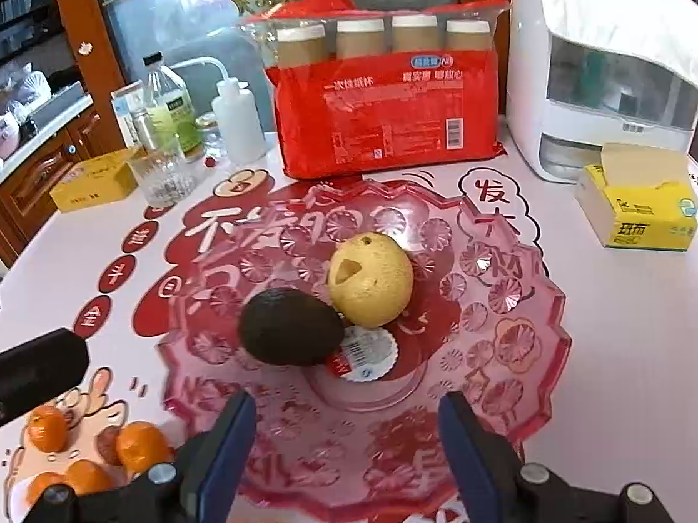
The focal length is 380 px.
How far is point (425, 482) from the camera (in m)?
0.174
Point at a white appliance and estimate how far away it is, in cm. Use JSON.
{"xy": [572, 61], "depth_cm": 29.9}
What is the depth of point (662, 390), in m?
0.235
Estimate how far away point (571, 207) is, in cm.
39.5
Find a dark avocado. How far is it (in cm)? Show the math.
Pixel: (284, 326)
Endpoints: (238, 324), (343, 329)
Apparent size = sqrt((343 - 238)**2 + (329 - 324)**2) = 105 px
True size ~ 7.7 cm
Depth = focal length * true size / apparent size = 380 * 7.7 / 105 = 27.9 cm
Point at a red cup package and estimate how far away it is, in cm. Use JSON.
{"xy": [371, 89], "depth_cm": 38.8}
